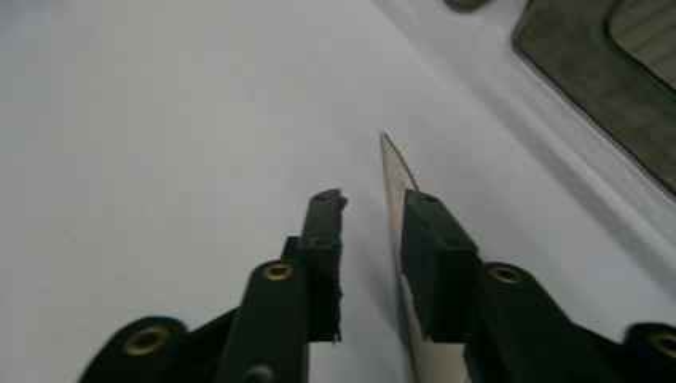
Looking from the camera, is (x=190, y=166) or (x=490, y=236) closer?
(x=490, y=236)

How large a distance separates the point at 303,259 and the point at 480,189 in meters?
0.095

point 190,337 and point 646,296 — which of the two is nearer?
point 190,337

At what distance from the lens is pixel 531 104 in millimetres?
154

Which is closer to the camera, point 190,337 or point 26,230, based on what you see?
point 190,337

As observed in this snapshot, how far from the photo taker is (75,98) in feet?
0.578

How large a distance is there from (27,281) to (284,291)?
14.1cm

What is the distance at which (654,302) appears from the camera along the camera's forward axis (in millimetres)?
120

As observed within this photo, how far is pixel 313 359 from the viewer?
12.1cm

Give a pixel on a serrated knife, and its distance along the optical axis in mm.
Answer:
(399, 179), 144 mm

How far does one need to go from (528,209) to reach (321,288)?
3.97 inches

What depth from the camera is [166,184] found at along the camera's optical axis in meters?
0.152

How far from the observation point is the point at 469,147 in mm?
148

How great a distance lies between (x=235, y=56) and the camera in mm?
177

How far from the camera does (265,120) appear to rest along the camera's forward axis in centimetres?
16.1

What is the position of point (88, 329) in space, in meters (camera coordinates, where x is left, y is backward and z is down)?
(0.095, -0.131, 0.053)

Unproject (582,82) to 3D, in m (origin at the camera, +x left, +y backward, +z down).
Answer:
(-0.102, -0.143, -0.045)

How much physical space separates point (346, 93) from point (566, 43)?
93mm
